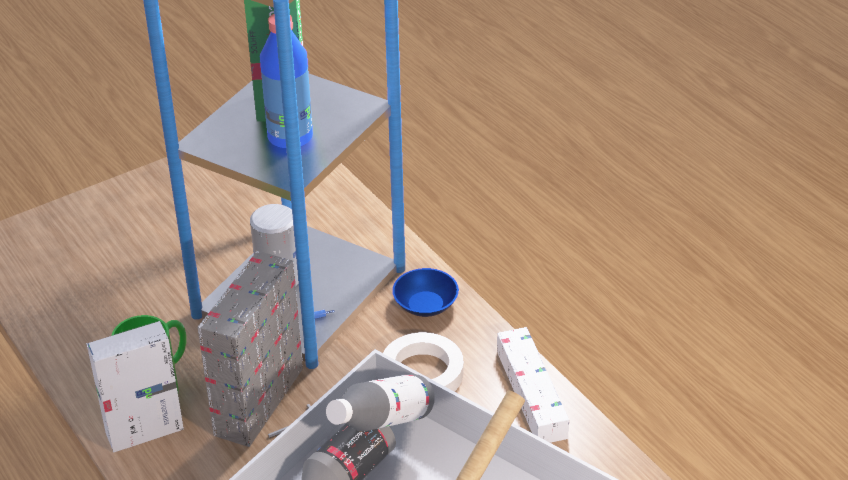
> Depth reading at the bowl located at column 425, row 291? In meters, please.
2.30 m.
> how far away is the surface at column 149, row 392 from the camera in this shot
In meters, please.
2.04 m.
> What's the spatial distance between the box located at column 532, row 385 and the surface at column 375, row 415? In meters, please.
0.28 m.
